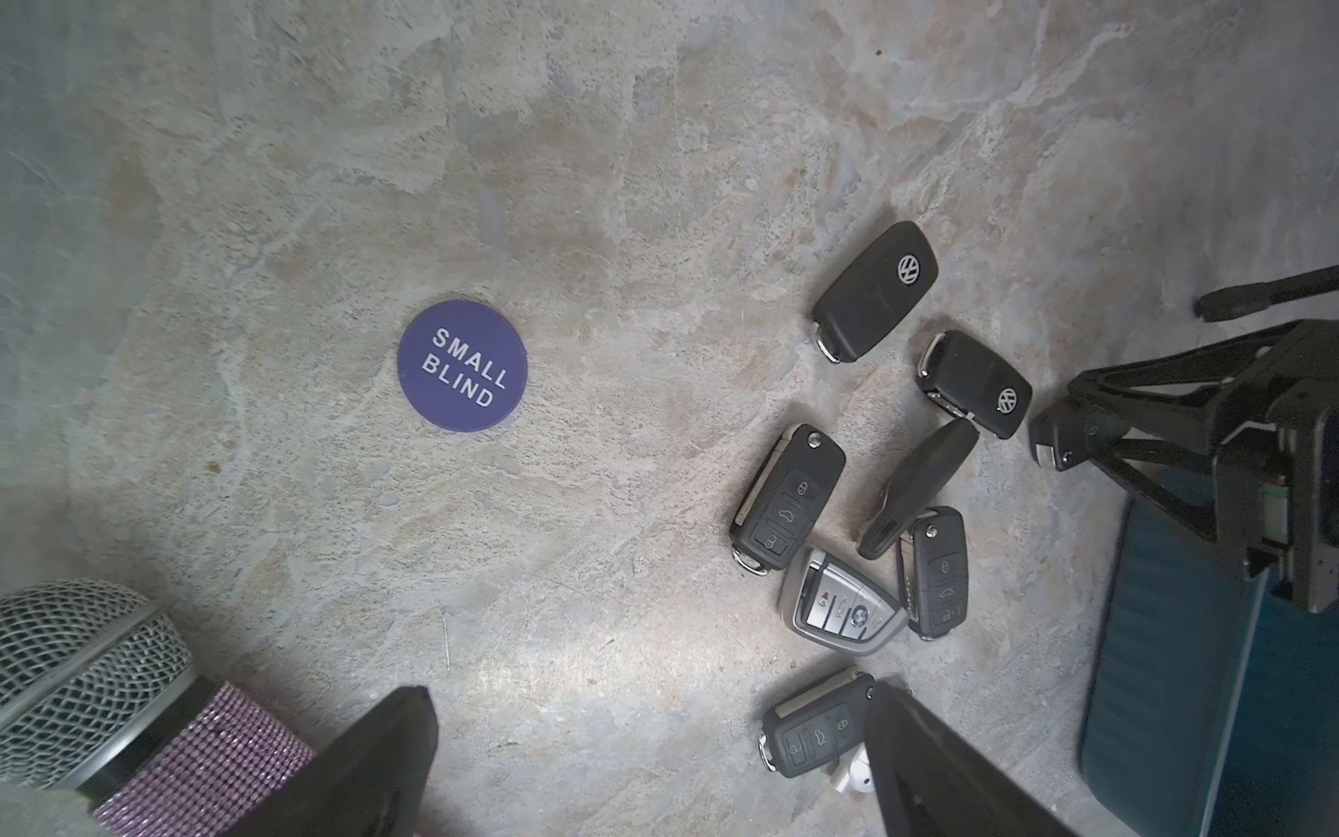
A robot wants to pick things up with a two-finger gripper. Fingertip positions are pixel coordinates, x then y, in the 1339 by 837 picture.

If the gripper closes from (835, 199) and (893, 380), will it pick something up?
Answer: Yes

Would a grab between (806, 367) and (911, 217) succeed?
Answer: Yes

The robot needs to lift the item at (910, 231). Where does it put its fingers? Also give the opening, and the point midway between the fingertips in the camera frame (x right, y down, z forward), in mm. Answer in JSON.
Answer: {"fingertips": [[831, 245], [893, 345]], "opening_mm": 56, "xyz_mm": [100, -62, 221]}

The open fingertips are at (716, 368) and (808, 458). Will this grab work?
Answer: No

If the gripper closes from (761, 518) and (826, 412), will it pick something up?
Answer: No

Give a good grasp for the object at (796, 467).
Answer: [[694, 516], [857, 463]]

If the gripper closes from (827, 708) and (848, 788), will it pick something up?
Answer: No

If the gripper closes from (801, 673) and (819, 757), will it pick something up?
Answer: Yes

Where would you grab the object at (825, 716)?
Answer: [[746, 695], [852, 738]]

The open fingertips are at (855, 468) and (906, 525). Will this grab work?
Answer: Yes

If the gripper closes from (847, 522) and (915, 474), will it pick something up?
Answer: No

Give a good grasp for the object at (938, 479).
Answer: [[858, 446], [918, 522]]

